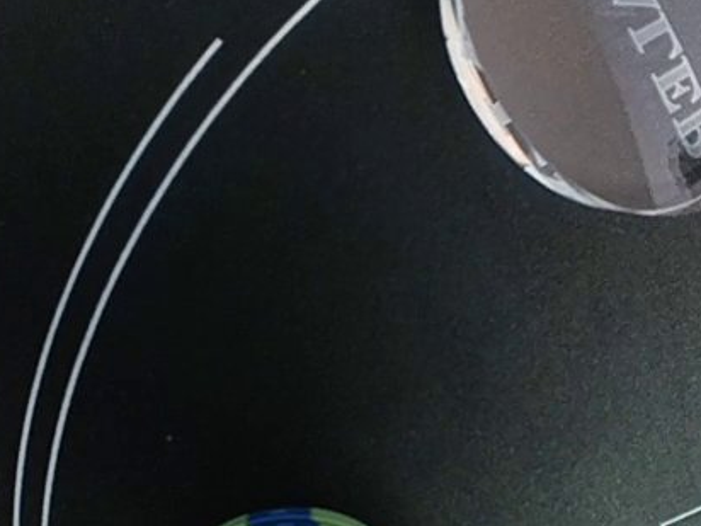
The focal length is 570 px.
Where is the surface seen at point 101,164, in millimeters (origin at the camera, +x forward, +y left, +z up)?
(76, 35, 15)

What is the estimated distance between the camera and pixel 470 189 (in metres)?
0.08

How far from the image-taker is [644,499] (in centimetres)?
9.5

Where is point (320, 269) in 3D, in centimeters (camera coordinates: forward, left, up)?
(8.1, 0.4, -0.1)

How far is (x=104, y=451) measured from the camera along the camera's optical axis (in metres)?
0.08

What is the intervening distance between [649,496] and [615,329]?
0.04 m

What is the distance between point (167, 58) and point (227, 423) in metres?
0.05

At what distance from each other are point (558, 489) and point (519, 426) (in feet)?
0.05

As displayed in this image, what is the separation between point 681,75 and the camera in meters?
0.08

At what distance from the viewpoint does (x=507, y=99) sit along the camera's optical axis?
0.07 metres

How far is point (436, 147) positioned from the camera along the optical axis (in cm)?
8.1

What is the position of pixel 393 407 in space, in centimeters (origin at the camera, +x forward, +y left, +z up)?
(8.6, -0.7, -2.2)

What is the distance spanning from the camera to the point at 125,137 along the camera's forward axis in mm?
76

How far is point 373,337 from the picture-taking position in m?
0.08

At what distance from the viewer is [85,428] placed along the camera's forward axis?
81 millimetres

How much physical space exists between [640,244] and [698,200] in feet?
0.04

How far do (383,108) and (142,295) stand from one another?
4.4 centimetres
